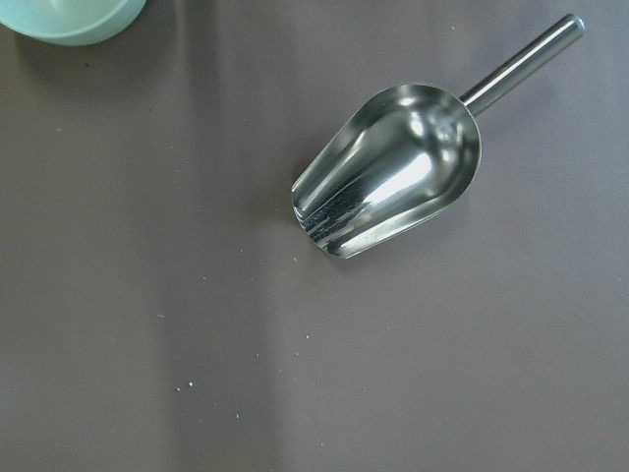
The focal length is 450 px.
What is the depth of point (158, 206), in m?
0.37
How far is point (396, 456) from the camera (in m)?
0.36
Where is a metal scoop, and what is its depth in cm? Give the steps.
Position in the image: (403, 159)
Opposite edges: (403, 86), (478, 161)
Size in the image = √((478 − 403)² + (161 − 86)²) = 106 px
Real size ≈ 7.6 cm
Depth = focal length × real size ÷ size in the image = 450 × 7.6 ÷ 106 = 32.3 cm
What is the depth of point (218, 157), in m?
0.37
